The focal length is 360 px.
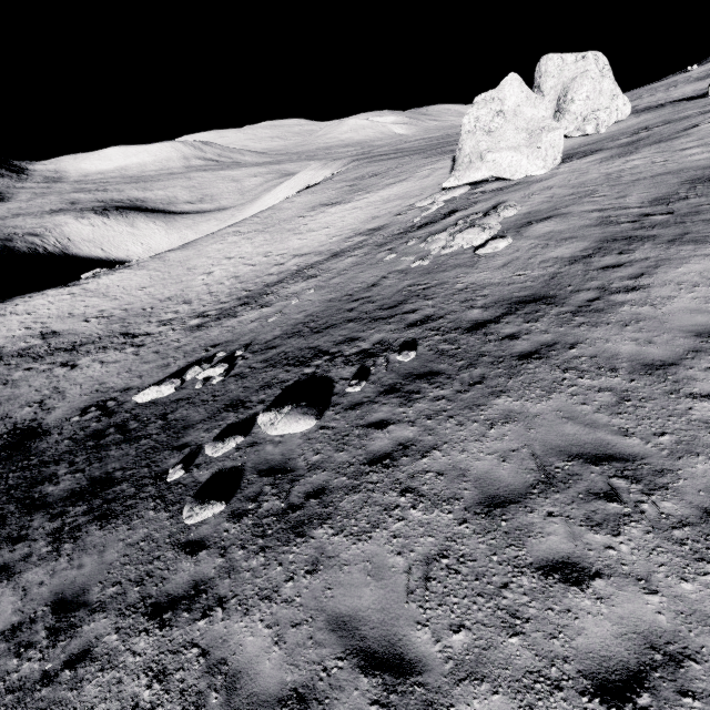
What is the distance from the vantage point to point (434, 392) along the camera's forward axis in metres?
8.06

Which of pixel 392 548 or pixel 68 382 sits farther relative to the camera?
pixel 68 382

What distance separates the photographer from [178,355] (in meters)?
19.7

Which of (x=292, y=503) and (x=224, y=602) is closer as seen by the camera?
(x=224, y=602)

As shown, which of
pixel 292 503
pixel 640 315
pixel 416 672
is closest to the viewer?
pixel 416 672

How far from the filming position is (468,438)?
6.46m

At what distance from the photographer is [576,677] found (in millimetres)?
3439

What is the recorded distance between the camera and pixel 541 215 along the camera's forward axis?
51.2 feet

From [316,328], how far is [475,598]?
1162 cm

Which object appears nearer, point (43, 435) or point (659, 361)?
point (659, 361)

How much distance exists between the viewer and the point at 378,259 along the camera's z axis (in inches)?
806

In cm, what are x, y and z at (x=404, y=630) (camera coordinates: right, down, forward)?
(59, 328, 422)

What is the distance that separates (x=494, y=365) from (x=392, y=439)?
3.03m

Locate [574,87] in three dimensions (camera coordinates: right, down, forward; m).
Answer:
(17.19, -21.03, 27.86)

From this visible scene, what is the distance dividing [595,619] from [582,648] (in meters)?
0.33

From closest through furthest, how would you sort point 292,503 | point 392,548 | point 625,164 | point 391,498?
1. point 392,548
2. point 391,498
3. point 292,503
4. point 625,164

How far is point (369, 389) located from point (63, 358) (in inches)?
1076

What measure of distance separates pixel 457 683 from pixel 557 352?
249 inches

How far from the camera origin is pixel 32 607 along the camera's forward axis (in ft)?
21.5

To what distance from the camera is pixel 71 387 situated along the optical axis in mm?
20609

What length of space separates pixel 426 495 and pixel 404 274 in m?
12.2

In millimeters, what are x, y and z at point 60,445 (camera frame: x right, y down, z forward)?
(-11337, 3480, 13664)

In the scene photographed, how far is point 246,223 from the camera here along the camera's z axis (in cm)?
4541
